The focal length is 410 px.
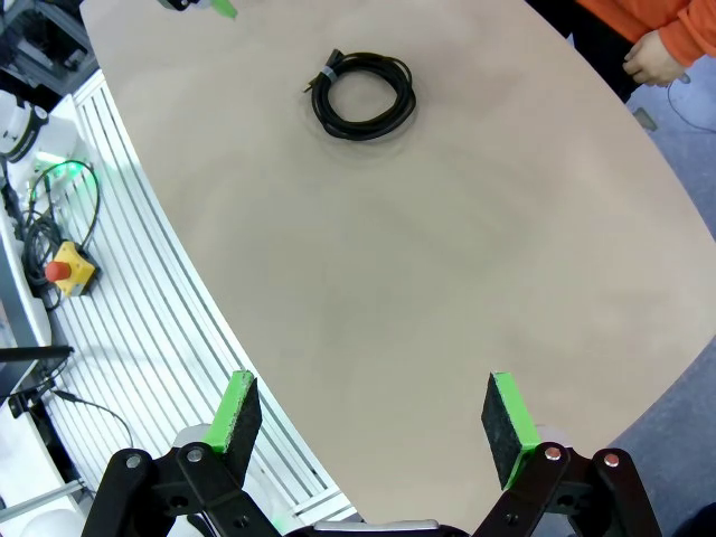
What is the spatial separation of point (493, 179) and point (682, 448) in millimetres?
1534

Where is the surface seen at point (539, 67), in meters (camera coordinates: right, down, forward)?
(0.238, -0.276, 0.455)

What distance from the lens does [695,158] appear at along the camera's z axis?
47.82 inches

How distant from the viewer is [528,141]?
45.0 centimetres

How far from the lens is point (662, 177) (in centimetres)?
42.4

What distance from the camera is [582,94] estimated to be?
1.462ft

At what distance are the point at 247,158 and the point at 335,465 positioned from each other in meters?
0.39

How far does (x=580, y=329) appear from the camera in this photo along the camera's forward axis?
0.42 m

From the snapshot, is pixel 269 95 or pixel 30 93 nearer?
pixel 269 95

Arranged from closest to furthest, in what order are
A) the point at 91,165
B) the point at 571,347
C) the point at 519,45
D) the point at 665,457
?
the point at 571,347 < the point at 519,45 < the point at 91,165 < the point at 665,457

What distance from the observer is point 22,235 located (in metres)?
0.69

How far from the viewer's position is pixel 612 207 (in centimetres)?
43.1

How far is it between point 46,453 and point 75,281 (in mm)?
388

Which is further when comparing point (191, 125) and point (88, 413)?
point (88, 413)

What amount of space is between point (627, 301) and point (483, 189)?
225 millimetres

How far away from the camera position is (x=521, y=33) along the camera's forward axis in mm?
462

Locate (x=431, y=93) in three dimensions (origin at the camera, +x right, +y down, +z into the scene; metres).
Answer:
(0.089, -0.227, 0.469)

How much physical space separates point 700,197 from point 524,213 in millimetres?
1425

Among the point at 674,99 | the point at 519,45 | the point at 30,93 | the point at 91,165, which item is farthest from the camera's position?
the point at 30,93

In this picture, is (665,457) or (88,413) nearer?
(88,413)

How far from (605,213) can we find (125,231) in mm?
774

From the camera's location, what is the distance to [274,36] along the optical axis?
19.88 inches

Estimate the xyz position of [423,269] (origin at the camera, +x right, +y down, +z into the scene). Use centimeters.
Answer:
(7.1, -0.7, 45.3)
